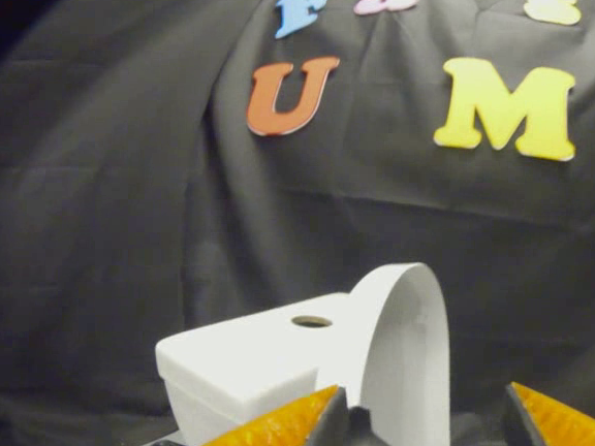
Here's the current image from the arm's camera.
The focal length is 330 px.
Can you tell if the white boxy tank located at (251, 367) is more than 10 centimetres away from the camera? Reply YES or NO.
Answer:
YES.
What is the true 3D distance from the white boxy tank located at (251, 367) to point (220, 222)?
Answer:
About 99.6 centimetres.
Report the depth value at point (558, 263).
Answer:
About 68.6 centimetres.
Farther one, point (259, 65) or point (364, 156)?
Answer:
Point (259, 65).
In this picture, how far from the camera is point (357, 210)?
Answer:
About 97.3 centimetres.
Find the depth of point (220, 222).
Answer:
About 120.3 centimetres.
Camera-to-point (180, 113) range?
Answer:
About 103.8 centimetres.
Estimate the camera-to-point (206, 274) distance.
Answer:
About 121.2 centimetres.
